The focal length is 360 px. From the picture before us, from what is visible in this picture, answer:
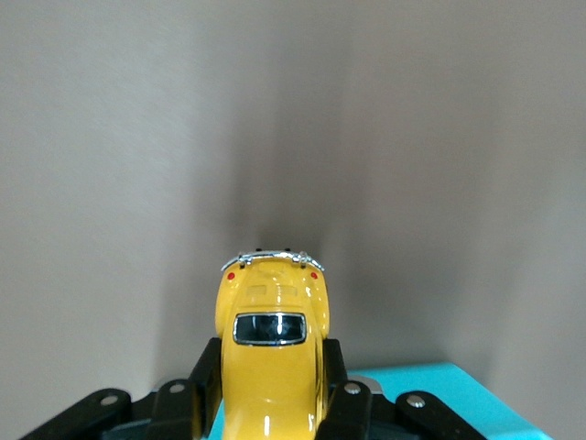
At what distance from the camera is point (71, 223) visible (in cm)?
24.6

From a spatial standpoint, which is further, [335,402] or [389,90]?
[389,90]

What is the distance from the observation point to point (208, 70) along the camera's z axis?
0.24 meters

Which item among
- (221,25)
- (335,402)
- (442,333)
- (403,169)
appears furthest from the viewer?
(442,333)

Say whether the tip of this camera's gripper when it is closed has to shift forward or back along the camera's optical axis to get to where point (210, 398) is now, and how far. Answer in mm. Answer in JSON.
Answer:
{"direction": "back", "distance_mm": 34}

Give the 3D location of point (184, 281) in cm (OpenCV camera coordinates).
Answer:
(-8.6, 4.5, 27.4)

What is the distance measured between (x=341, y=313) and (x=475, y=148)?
7.15 inches

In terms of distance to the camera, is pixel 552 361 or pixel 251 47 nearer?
pixel 251 47

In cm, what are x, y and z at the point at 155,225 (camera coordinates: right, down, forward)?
(-10.3, 0.1, 25.8)

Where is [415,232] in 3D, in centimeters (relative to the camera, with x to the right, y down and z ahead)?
(10.3, 0.7, 30.7)

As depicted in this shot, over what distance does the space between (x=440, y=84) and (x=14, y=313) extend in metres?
0.36

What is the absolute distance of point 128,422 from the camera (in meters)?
0.11

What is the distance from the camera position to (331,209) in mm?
285

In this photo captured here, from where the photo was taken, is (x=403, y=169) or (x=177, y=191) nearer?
(x=177, y=191)

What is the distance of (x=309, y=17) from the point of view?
245mm

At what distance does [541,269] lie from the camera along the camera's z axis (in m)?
0.35

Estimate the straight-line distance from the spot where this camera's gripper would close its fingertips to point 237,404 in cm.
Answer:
4.1

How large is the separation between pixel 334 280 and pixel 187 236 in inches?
4.96

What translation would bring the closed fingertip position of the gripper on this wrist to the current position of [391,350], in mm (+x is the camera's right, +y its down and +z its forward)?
(101, 58, 171)

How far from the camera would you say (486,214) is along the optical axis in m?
0.32

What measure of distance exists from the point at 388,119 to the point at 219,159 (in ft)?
0.44

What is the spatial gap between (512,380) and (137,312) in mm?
387

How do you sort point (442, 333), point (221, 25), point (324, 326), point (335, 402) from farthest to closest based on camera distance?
1. point (442, 333)
2. point (221, 25)
3. point (324, 326)
4. point (335, 402)

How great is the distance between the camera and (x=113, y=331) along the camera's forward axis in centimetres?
27.2

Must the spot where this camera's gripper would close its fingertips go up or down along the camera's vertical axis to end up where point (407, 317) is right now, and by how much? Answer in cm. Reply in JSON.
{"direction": "down", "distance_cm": 2.5}

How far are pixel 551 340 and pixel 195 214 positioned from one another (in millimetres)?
391

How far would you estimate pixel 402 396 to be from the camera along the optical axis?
11.2 cm
